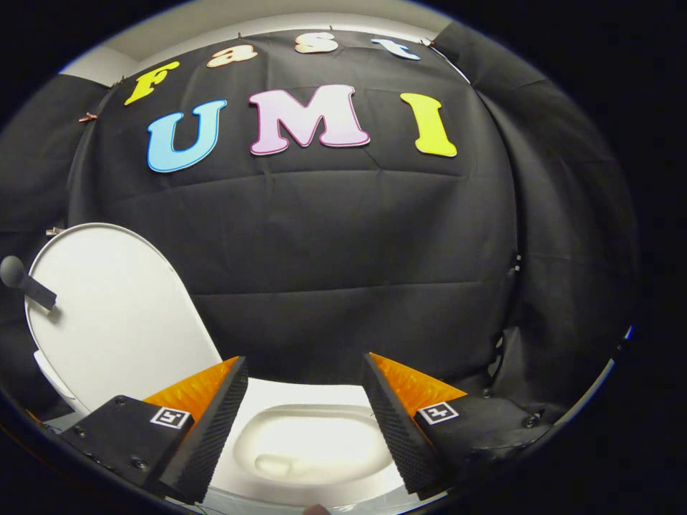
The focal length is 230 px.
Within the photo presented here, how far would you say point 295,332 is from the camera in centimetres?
67.6

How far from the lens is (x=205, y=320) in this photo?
0.628 meters

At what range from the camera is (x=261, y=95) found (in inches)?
20.40

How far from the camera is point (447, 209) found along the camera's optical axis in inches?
25.58

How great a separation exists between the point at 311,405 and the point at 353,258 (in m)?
0.457

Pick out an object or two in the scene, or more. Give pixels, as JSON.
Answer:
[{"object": "dark knobbed handle", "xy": [25, 280]}, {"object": "bowl", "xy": [309, 443]}]

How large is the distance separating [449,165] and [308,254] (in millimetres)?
553

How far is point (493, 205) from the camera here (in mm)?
654

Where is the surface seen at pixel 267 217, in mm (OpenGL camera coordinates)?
(-207, 127, -602)

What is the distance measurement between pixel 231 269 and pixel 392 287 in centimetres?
48.4

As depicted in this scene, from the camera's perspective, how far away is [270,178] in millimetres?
580

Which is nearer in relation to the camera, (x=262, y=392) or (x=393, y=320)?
(x=262, y=392)

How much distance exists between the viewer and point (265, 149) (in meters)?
0.559

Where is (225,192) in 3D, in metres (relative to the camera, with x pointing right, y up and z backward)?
(-0.325, 0.215, -0.567)

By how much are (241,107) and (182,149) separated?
24.2cm

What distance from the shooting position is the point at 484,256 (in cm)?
68.2
